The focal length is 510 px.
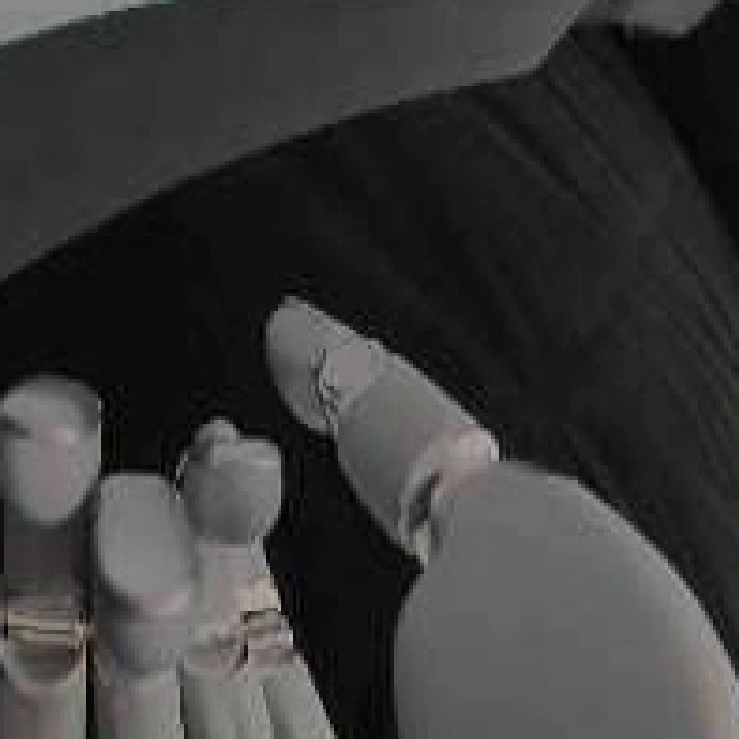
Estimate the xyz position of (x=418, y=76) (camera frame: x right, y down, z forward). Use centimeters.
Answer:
(5.2, -24.9, 51.5)

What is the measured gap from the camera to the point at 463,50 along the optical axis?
0.54 m

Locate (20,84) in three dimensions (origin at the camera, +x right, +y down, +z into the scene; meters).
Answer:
(-0.144, -0.104, 0.178)

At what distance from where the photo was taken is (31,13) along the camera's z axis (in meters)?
0.15

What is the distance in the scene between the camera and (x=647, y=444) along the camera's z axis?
131.3cm

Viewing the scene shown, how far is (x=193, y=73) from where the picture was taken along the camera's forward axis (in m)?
0.27

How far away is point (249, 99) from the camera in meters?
0.33

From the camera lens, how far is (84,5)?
0.569ft

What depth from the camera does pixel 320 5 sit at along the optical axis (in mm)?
305

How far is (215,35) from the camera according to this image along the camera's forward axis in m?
0.26

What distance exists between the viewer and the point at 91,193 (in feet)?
0.89

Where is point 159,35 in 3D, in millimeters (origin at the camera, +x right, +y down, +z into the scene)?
(-100, -136, 225)
